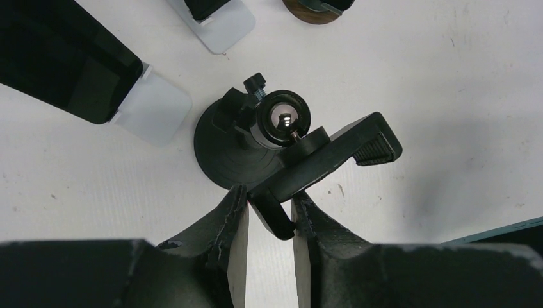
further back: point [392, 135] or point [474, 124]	Point [474, 124]
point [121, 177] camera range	298 mm
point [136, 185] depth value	301 mm
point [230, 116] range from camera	174 mm
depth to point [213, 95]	319 mm
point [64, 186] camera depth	286 mm
